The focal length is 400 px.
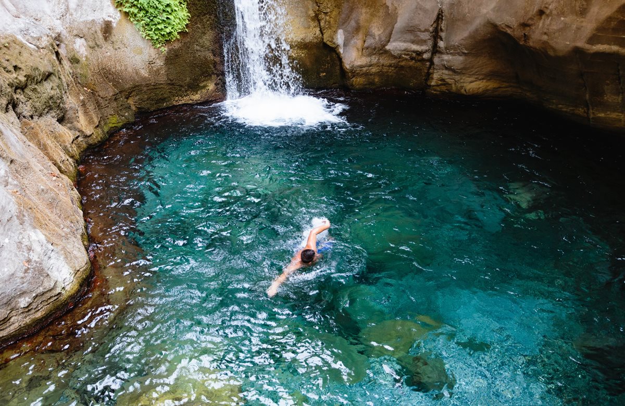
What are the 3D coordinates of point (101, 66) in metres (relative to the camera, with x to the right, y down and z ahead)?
(-4.51, -2.92, 8.55)

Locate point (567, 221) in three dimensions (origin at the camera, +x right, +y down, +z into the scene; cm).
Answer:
(395, 29, 620)

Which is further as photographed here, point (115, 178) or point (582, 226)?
point (115, 178)

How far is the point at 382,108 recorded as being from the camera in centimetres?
999

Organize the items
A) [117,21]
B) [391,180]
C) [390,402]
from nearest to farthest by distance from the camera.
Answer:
[390,402]
[391,180]
[117,21]

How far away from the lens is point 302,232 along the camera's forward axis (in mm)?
6000

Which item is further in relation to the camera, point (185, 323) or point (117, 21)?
point (117, 21)

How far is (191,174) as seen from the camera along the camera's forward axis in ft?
24.5

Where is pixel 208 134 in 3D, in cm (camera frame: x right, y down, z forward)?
(-230, -151, 881)

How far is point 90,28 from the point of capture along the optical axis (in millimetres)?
8312

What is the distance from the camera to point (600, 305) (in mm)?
4828

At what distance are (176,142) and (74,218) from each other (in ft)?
10.7

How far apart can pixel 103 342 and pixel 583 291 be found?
5741 millimetres

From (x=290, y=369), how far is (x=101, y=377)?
192cm

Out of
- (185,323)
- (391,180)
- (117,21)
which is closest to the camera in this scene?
(185,323)

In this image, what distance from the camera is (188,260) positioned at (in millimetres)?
5535

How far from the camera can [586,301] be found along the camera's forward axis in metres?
4.88

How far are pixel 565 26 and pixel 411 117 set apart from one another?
340cm

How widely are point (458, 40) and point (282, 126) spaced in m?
4.48

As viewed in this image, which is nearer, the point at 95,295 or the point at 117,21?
the point at 95,295

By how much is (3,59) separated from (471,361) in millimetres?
7854

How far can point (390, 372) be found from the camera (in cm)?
416

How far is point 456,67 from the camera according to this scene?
959 centimetres
